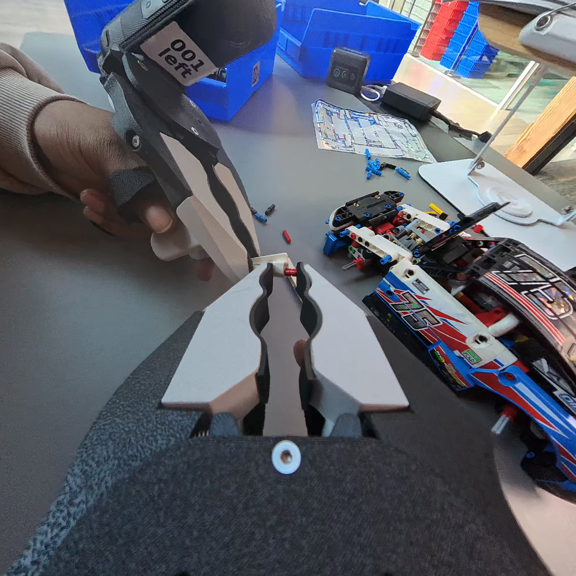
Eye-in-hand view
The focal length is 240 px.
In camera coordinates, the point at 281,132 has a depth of 38cm.
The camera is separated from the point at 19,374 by 15cm.
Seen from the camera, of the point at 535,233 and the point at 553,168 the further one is the point at 553,168.
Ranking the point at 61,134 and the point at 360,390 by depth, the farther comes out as the point at 61,134.
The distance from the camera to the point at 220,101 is 34cm.
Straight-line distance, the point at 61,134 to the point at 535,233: 50cm.
